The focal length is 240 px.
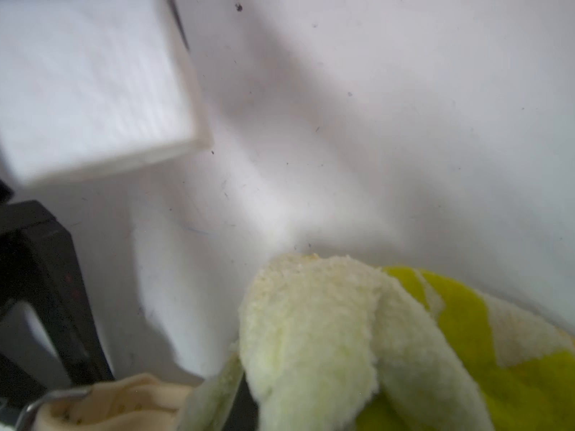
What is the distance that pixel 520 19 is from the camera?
6.10 inches

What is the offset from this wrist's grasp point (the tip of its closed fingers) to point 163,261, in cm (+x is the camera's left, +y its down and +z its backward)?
(4.8, -3.2, -0.3)

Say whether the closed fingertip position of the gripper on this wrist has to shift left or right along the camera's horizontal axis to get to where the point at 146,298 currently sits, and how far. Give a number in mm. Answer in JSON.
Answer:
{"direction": "left", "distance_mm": 53}

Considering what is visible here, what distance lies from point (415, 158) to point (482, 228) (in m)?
0.043

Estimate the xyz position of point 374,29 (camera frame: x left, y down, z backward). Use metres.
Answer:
(-0.049, -0.099, -0.139)

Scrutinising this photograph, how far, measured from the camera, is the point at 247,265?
0.334ft

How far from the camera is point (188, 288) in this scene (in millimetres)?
98

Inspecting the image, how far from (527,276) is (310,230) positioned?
0.102 meters

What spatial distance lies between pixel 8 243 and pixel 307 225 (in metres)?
0.100

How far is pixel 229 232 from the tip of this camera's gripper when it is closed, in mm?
48

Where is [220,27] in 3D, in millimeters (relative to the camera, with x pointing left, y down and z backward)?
(36, -94, -127)

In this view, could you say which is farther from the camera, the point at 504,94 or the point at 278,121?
the point at 504,94

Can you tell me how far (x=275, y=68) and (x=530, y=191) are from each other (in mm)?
141

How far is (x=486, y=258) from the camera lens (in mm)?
116

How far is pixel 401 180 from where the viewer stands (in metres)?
0.120

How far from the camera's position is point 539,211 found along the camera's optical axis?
12.5 cm

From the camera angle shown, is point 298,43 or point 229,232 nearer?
point 229,232

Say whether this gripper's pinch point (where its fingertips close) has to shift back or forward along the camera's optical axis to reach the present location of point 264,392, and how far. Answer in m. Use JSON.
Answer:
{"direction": "back", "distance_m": 0.036}

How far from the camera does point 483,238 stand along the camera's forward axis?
0.388 ft

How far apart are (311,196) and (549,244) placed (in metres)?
0.115

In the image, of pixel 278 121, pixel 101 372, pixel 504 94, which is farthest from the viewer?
pixel 504 94

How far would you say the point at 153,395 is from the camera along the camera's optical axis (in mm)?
88

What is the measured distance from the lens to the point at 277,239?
4.16 inches

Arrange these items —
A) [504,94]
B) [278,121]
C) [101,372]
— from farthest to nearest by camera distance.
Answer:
[504,94] → [278,121] → [101,372]

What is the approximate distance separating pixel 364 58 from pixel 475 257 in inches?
4.29

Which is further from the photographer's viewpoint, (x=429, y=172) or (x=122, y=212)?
(x=429, y=172)

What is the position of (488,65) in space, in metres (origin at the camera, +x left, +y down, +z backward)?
(-0.114, -0.080, -0.143)
